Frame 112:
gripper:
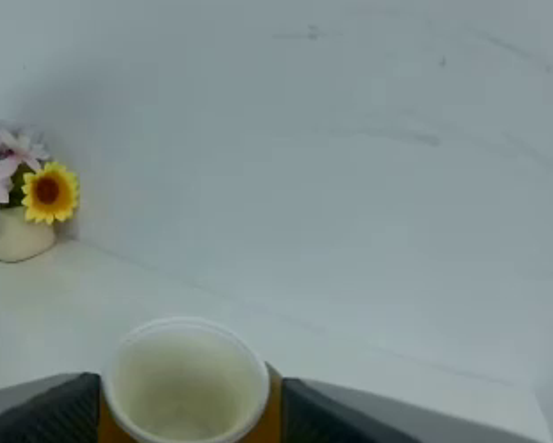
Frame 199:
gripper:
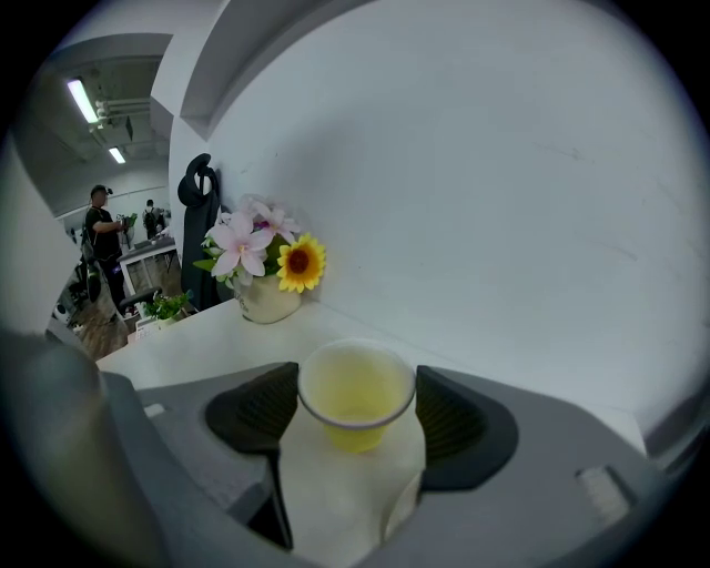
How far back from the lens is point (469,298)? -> 165 millimeters.
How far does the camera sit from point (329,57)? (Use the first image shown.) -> 206 millimeters.
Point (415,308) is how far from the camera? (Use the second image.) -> 207 millimeters.
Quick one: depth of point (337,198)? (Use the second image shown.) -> 222 millimeters.
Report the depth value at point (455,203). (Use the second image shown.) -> 145 millimeters.
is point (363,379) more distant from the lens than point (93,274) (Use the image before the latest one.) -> No.
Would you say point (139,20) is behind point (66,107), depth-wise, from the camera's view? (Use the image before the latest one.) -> No.
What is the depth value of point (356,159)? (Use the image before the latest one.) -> 224 millimeters.
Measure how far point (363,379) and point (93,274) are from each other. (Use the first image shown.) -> 315 millimeters.
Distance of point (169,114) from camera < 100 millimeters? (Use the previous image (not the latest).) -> No.
